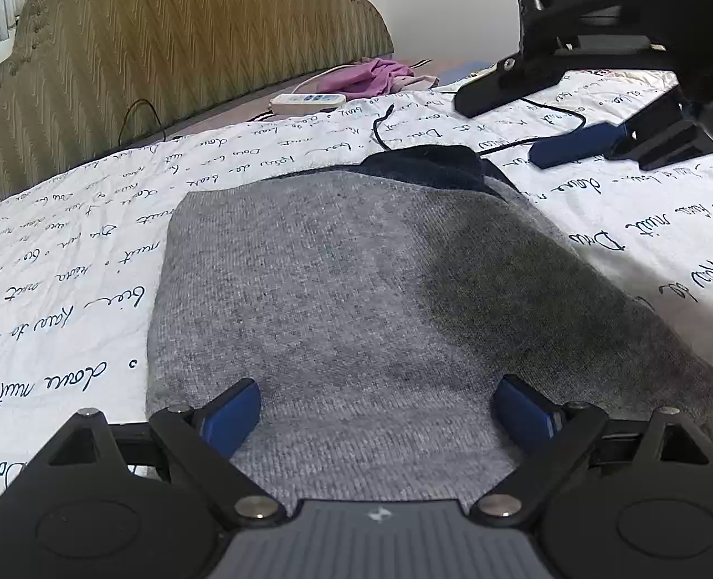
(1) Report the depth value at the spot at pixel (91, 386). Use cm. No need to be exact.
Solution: roughly 18 cm
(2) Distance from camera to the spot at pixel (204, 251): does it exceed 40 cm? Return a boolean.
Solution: false
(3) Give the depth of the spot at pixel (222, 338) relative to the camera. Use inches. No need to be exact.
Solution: roughly 6 in
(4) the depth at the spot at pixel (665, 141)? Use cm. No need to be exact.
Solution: roughly 16 cm
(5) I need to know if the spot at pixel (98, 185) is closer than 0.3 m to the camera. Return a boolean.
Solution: false
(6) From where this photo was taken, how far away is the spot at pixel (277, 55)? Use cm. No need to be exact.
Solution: roughly 126 cm
